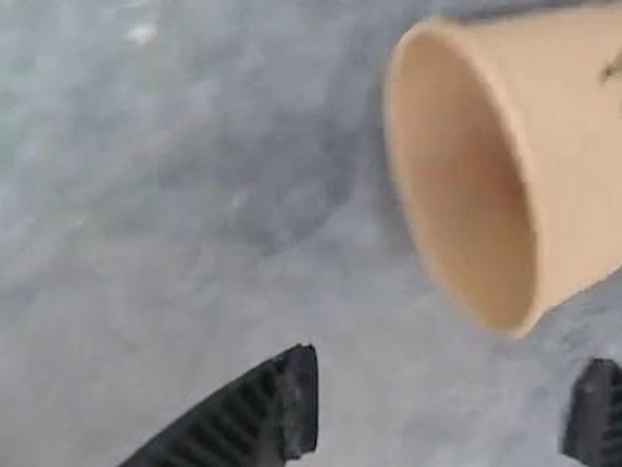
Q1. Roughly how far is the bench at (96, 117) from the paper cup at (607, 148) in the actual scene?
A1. 12.8 centimeters

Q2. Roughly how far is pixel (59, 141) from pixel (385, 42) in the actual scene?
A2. 9.1 centimeters

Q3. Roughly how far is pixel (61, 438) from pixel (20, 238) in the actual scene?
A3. 6.1 centimeters

